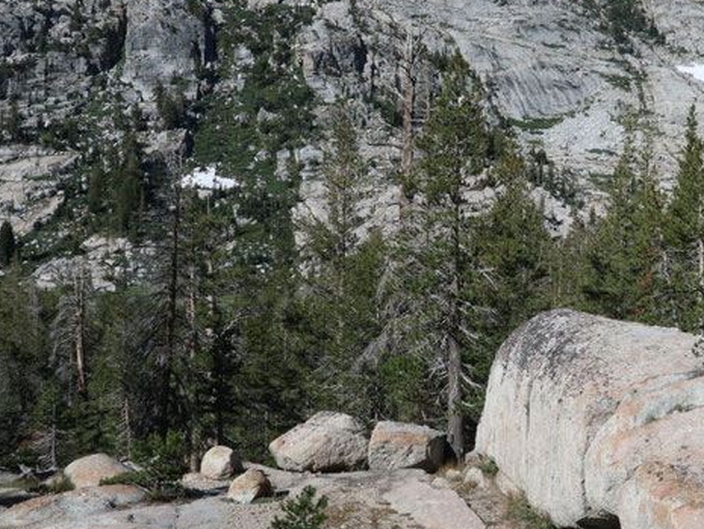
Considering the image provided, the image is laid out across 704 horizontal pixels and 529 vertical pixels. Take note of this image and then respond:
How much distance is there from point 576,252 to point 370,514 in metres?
43.9

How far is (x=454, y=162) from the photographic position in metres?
21.0

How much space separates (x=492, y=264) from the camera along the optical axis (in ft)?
73.9

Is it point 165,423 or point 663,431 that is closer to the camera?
point 663,431

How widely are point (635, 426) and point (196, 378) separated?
739 inches

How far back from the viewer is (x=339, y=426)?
2149cm

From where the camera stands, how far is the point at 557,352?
45.9 ft

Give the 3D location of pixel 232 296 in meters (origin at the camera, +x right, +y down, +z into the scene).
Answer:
(-4.31, 1.15, 27.21)

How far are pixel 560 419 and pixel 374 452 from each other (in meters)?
8.34

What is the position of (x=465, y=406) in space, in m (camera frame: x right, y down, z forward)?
(3.47, 4.23, 20.63)

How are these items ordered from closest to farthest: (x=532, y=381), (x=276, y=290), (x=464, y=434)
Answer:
(x=532, y=381) → (x=464, y=434) → (x=276, y=290)

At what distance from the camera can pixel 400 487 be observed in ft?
57.4

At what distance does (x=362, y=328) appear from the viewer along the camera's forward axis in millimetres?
27574

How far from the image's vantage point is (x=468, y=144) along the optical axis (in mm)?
21197

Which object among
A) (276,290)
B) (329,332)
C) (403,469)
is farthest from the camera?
(276,290)

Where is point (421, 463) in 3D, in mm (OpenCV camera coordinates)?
(2049, 5542, 19650)

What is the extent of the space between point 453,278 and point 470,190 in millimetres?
2947

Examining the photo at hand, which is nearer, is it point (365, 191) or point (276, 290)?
point (365, 191)

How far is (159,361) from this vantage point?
2523cm

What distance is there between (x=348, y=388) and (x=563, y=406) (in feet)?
47.1

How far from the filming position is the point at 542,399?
1373 cm

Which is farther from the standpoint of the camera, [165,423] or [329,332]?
[329,332]

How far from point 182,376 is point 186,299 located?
2750 millimetres
